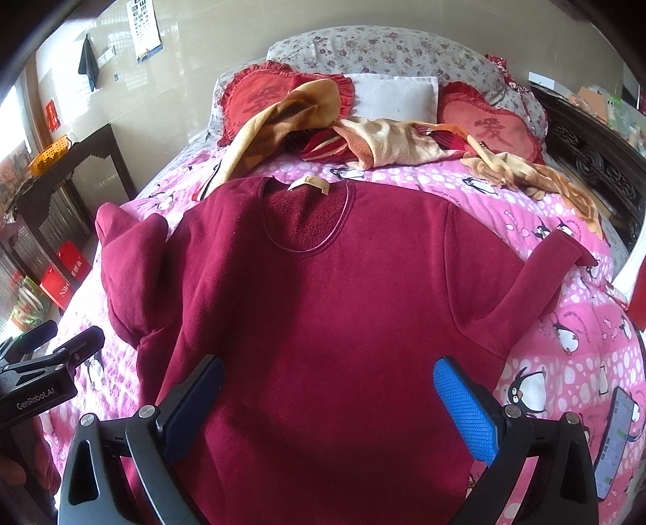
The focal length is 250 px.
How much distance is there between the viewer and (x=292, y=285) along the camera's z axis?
23.3cm

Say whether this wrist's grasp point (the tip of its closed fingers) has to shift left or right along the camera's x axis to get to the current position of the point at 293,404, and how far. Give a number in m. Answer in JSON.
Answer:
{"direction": "left", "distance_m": 0.026}

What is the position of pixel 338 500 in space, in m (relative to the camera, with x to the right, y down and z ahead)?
(0.009, 0.151, 0.127)

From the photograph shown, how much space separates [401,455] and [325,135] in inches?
15.18

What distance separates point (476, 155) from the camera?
12.80 inches

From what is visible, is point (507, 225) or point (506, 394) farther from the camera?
point (507, 225)

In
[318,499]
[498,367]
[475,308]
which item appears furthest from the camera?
[475,308]

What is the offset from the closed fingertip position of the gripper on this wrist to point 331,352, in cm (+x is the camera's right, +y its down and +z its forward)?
(0.4, 1.7, 6.8)

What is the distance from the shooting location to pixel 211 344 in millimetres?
187

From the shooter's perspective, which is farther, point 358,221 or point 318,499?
point 358,221

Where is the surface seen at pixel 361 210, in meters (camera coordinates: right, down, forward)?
(0.037, -0.079, 0.246)

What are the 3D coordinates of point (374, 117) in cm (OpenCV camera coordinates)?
(13.5, -46.6, 56.2)

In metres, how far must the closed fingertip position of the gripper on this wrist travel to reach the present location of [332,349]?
0.070

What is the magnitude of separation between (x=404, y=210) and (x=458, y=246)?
0.065 metres

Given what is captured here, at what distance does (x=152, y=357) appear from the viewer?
0.184 m

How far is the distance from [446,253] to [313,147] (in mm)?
237

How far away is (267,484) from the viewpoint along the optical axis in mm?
136

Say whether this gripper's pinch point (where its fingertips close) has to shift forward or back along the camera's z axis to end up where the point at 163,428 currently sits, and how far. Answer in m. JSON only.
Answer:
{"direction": "back", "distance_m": 0.072}

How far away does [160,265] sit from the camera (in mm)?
231

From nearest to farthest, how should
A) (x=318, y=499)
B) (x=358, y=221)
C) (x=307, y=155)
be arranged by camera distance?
(x=318, y=499) < (x=358, y=221) < (x=307, y=155)

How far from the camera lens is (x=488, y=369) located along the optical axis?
0.153 meters

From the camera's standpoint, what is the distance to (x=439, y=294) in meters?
0.207

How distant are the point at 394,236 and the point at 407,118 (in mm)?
567

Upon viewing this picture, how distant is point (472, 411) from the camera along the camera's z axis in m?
0.069

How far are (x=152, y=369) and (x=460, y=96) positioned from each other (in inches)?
40.35

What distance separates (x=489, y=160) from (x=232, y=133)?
0.688 metres

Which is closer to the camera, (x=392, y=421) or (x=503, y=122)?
(x=392, y=421)
